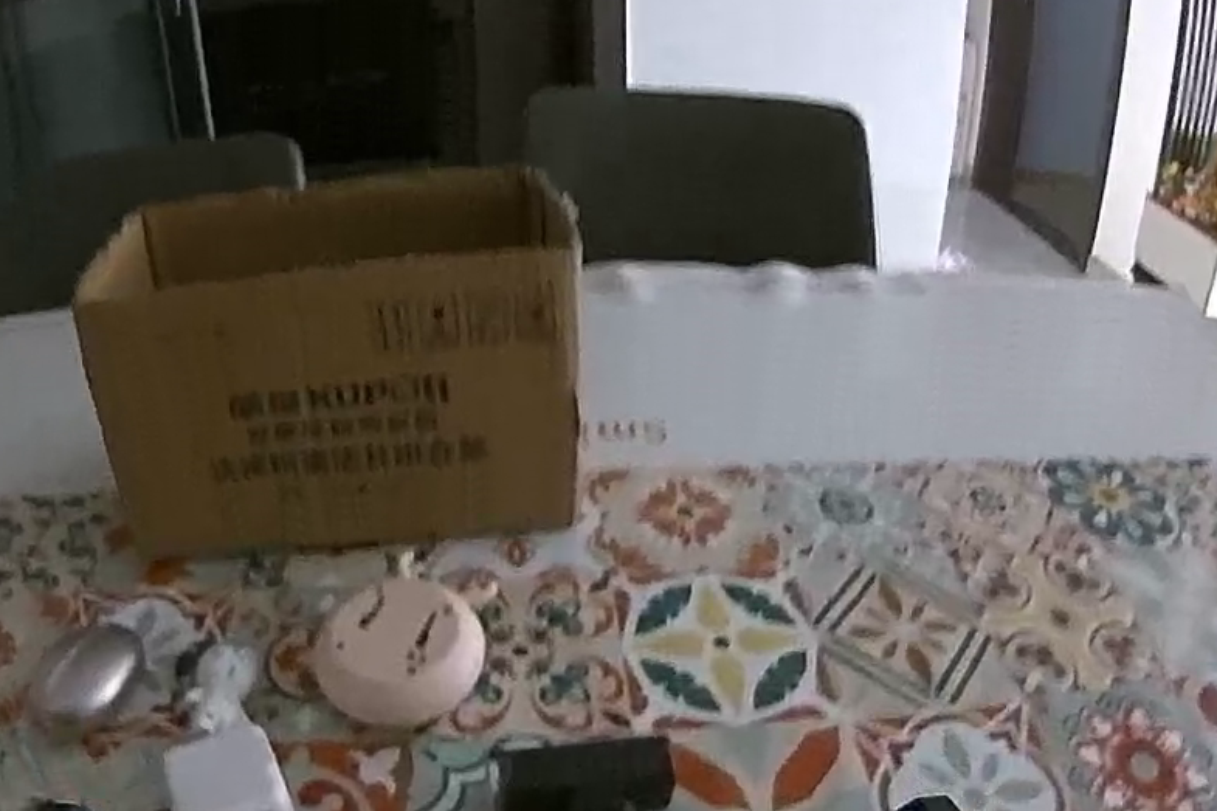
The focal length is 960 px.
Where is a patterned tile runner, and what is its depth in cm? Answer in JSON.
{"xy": [1144, 658], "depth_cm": 39.1}
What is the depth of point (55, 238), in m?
0.810
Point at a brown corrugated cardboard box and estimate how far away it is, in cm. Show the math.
Location: (343, 363)
Opposite edges: (92, 388), (576, 341)
Span in pixels = √((576 - 92)² + (388 - 341)²) = 486 px
Real span ≈ 22.6 cm
Depth = focal length × real span / span in pixels = 960 × 22.6 / 486 = 44.6 cm
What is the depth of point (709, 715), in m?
0.390
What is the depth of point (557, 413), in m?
0.449
